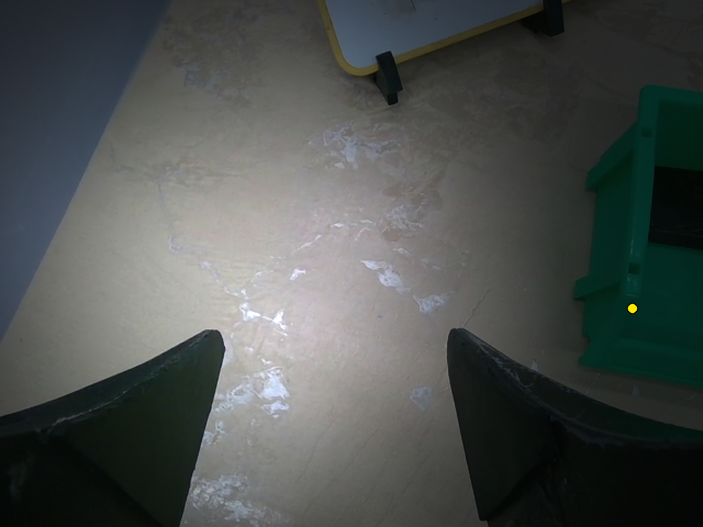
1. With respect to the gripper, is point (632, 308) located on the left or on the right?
Right, I think.
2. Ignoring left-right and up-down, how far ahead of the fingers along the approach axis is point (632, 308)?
Roughly 65 millimeters ahead of the tips.
